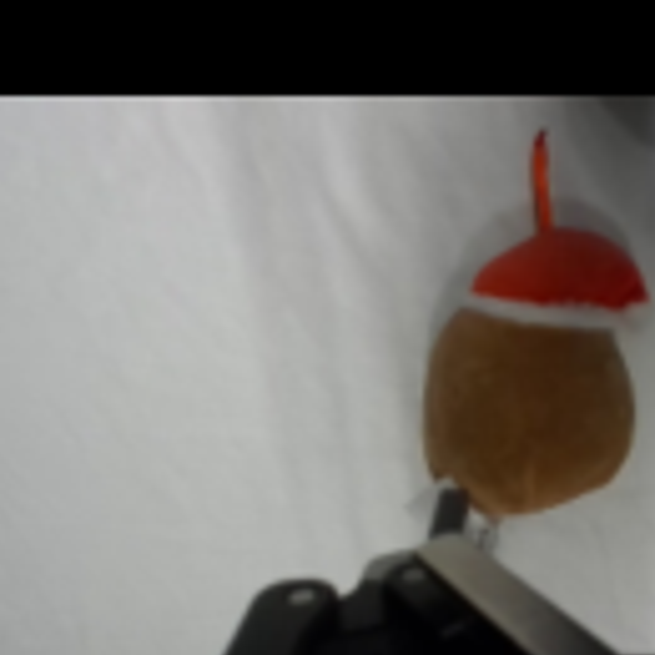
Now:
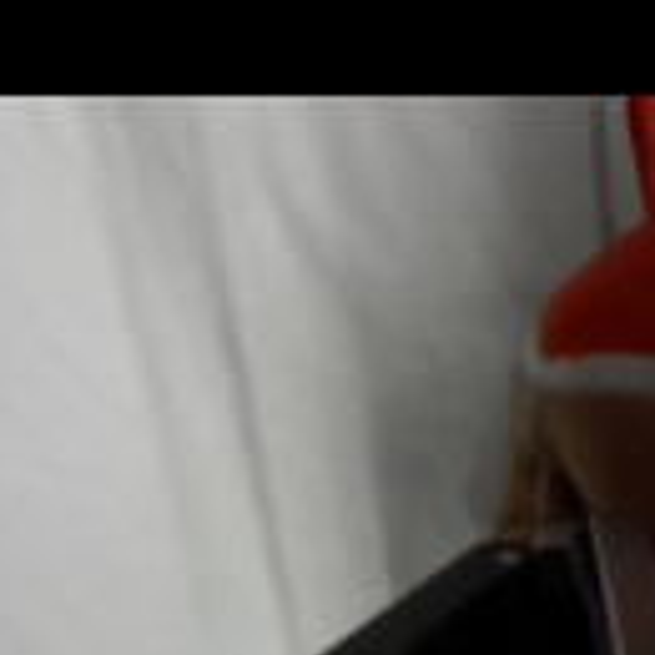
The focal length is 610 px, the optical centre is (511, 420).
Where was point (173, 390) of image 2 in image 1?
[251, 321]
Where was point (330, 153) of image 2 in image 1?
[359, 165]
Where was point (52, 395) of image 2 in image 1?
[170, 321]
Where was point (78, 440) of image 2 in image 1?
[186, 352]
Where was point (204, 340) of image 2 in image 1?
[272, 288]
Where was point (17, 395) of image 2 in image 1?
[146, 319]
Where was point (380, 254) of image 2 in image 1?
[392, 236]
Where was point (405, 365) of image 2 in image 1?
[407, 312]
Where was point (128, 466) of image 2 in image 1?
[220, 371]
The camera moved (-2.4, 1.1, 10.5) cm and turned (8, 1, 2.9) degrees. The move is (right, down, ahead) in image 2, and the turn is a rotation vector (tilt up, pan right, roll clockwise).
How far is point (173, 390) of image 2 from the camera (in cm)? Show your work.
Same point in image 1: (251, 321)
Lens distortion: small
With the camera's turn undone = (251, 321) rotated by (-8, -1, -2.9) degrees = (239, 420)
Parallax in x = 239 - 173 = 66 px
Pixels from centre = 239 - 511 = -272 px
Depth = (focal length × move right - pixels from centre × move ahead) / parallax = (610 × (-2.4) - (-272) × 10.5) / 66 = (-1464 - (-2856)) / 66 = 1392 / 66 = 21.1 cm
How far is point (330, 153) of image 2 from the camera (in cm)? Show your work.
Same point in image 1: (359, 165)
Lens distortion: small
With the camera's turn undone = (359, 165) rotated by (-8, -1, -2.9) degrees = (345, 267)
Parallax in y = 267 - 153 = 114 px
Pixels from centre = 267 - 420 = -153 px
Depth = (focal length × move down - pixels from centre × move ahead) / parallax = (610 × 1.1 - (-153) × 10.5) / 114 = (671 - (-1606.5)) / 114 = 2277.5 / 114 = 20.0 cm
